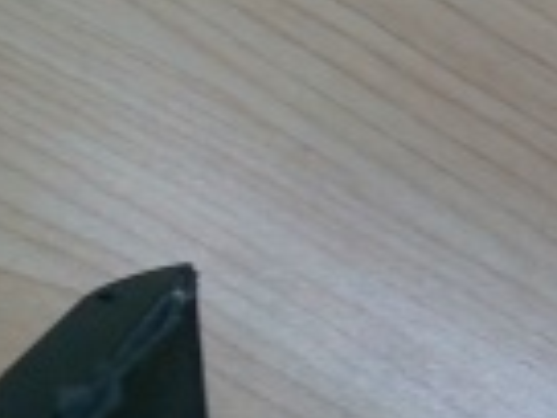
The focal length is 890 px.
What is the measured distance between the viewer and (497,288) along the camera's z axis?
0.121 m

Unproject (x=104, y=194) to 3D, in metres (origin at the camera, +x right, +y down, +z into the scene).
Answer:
(-0.025, -0.002, 0.141)

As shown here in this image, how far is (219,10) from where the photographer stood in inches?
6.17

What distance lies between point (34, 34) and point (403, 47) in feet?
0.203

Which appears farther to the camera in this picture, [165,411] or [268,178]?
[268,178]

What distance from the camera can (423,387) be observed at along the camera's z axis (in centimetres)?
11.5

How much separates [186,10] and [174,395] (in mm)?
88

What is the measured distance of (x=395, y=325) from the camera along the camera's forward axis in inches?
4.76

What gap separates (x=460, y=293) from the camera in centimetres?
12.2

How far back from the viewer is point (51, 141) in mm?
148

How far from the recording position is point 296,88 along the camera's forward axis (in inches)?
5.72

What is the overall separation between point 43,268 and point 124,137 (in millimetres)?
24

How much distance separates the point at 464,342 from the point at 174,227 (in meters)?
0.046

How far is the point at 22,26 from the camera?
0.162 meters

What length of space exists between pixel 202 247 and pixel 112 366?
0.190 ft

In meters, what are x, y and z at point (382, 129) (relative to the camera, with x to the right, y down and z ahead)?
(0.017, -0.012, 0.138)

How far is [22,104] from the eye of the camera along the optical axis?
6.01 inches

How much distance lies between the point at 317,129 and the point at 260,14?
0.086 feet

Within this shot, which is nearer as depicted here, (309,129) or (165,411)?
(165,411)

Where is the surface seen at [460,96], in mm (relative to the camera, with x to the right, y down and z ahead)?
(29, -18, 139)
